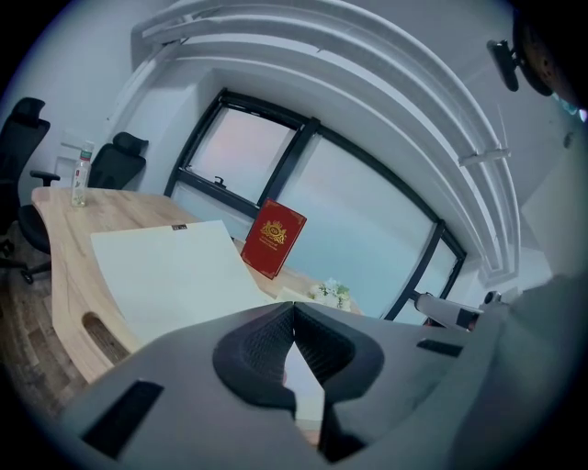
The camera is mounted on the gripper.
camera range to pixel (403, 127)	69.9 cm
front-most of pixel (301, 151), pixel (275, 271)	pixel (275, 271)
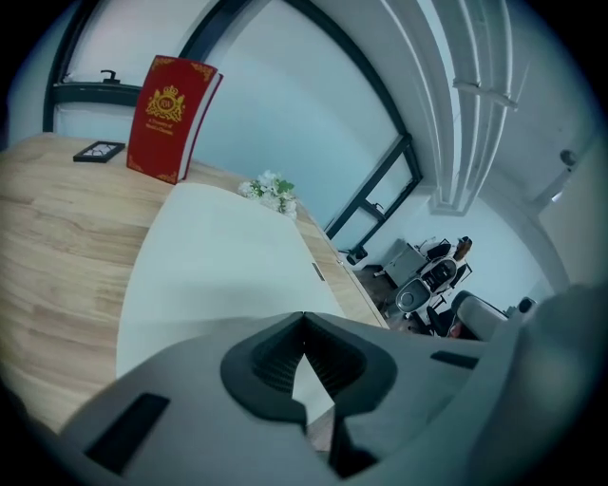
camera range to pixel (286, 142)	83.1 cm
front-most of pixel (188, 158), pixel (187, 179)	pixel (188, 158)
